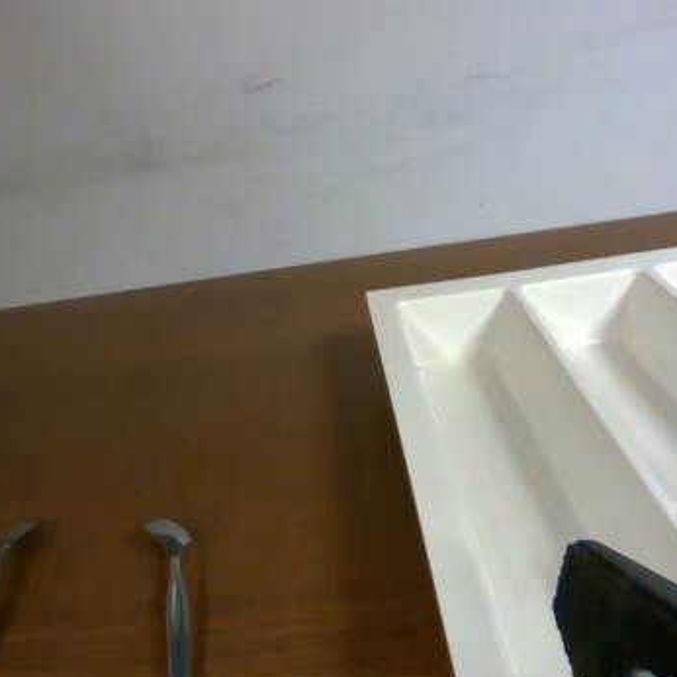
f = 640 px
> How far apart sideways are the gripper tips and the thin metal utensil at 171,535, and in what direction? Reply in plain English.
Best guess: 1.9 inches to the left.
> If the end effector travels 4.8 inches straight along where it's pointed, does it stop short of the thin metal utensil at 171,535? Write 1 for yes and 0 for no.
1
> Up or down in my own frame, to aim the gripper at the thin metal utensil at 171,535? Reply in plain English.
Move the gripper down.
